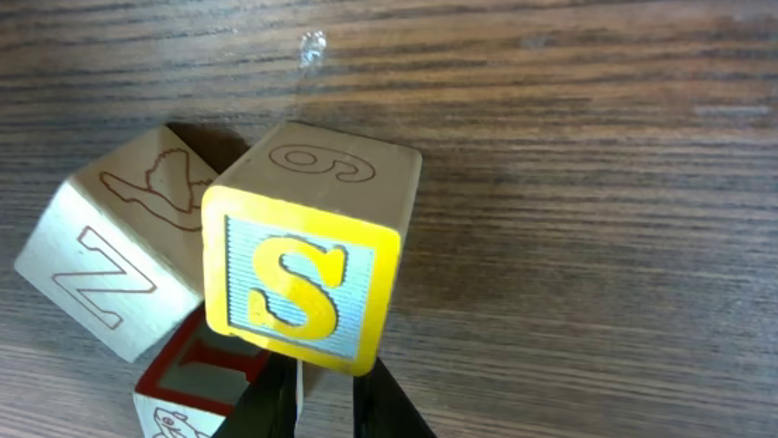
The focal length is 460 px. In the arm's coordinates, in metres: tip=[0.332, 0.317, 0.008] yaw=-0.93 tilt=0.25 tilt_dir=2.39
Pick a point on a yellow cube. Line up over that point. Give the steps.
Yellow cube: pixel (308, 204)
Spot straight below the gripper: (342, 316)
Error right in the image ≈ 0.001 m
Error up in the image ≈ 0.045 m
Image right, in the arm's axes = (cos(yaw), sin(yaw)) = (cos(-0.93), sin(-0.93)) = (0.598, -0.802)
Image up, in the arm's axes = (-sin(yaw), cos(yaw)) = (0.802, 0.598)
Move = error right × image right + error up × image up = 0.001 × (0.598, -0.802) + 0.045 × (0.802, 0.598) = (0.037, 0.026) m
Goal = tip + move = (0.332, 0.317) + (0.037, 0.026) = (0.369, 0.343) m
Length of the move = √(0.037² + 0.026²) = 0.045 m
Lined up already (within 0.02 m)? 0.045 ≥ 0.02, so no
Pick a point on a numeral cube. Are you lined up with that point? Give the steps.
Numeral cube: pixel (109, 258)
Spot straight below the gripper: (342, 316)
Error right in the image ≈ -0.035 m
Error up in the image ≈ 0.030 m
Image right, in the arm's axes = (cos(yaw), sin(yaw)) = (cos(-0.93), sin(-0.93)) = (0.598, -0.802)
Image up, in the arm's axes = (-sin(yaw), cos(yaw)) = (0.802, 0.598)
Move = error right × image right + error up × image up = -0.035 × (0.598, -0.802) + 0.030 × (0.802, 0.598) = (0.003, 0.046) m
Goal = tip + move = (0.332, 0.317) + (0.003, 0.046) = (0.335, 0.363) m
Length of the move = √(0.003² + 0.046²) = 0.046 m
Lined up (within 0.02 m)? 0.046 ≥ 0.02, so no
